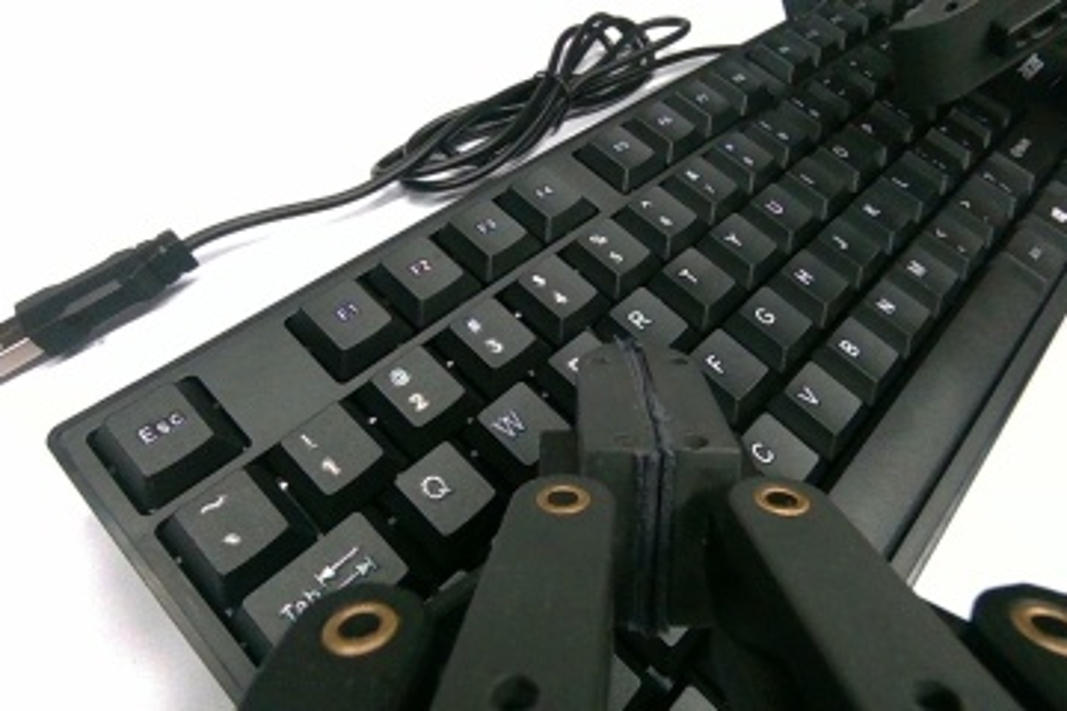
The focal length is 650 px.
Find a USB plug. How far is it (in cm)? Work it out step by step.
Pixel: (69, 312)
Opposite edges: (65, 282), (91, 335)
Span in the image = sqrt((91 - 65)^2 + (335 - 282)^2) = 59 px
Physical span ≈ 1.2 cm
Depth = focal length * physical span / span in the image = 650 * 1.2 / 59 = 13.2 cm
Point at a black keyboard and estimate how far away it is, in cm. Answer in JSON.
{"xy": [804, 229], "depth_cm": 16.9}
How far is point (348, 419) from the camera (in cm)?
11.7
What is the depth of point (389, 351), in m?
0.131
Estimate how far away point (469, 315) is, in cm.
13.4
